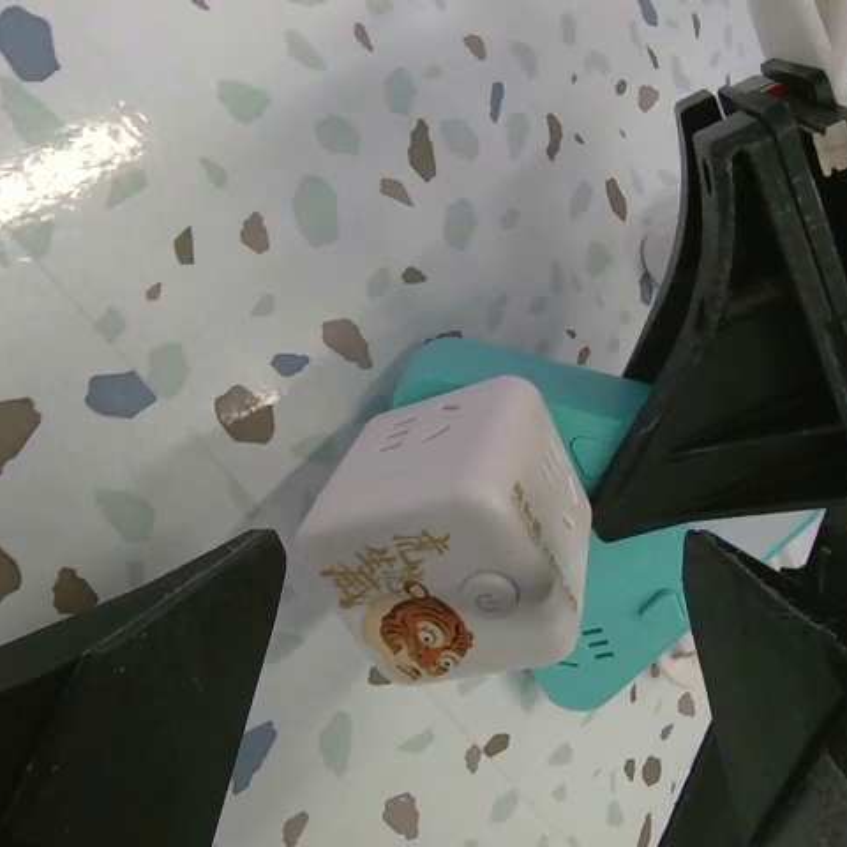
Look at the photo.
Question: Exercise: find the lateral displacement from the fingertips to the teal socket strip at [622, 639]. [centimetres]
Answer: 4.5 to the right

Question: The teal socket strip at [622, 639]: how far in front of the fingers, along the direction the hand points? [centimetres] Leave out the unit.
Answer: 2.4

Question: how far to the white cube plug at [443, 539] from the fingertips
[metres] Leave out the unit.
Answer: 0.008

